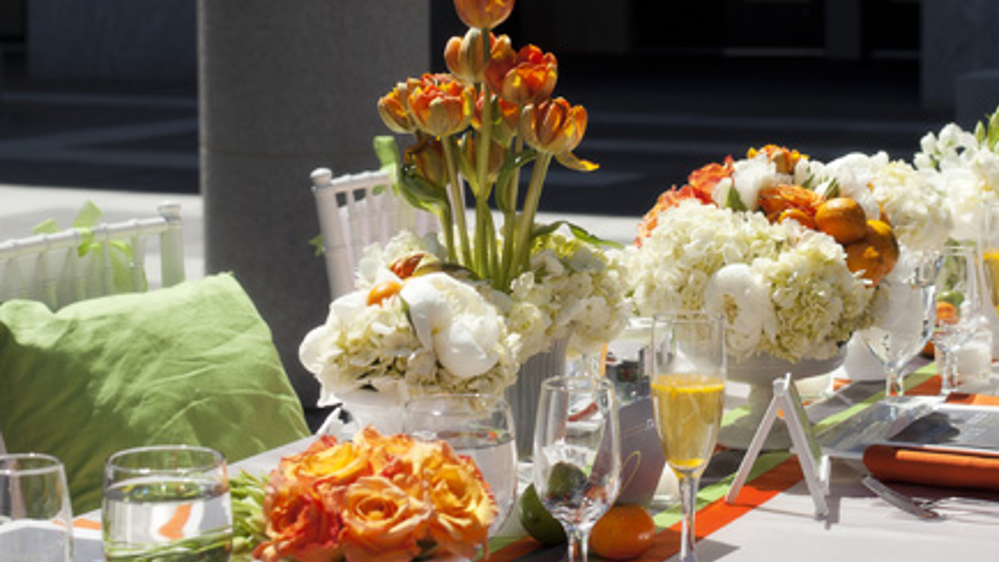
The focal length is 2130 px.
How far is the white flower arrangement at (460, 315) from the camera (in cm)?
238.9
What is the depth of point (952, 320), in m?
3.139
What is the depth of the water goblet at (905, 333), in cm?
290.4
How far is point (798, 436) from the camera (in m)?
2.633
